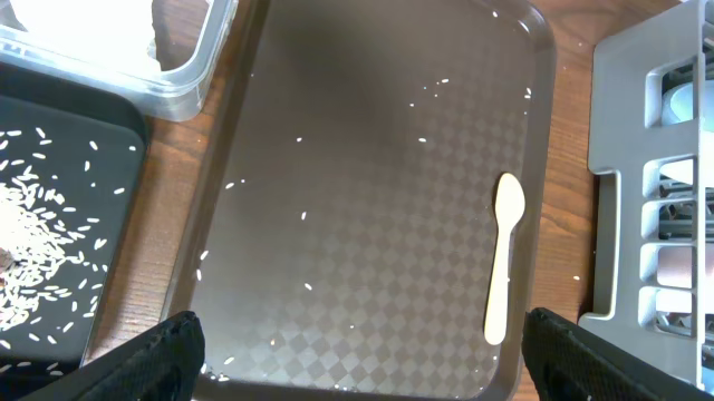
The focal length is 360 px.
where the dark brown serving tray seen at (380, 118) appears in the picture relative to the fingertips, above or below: Above.
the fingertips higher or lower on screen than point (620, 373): Higher.
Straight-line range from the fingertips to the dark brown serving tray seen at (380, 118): 24.7 centimeters.
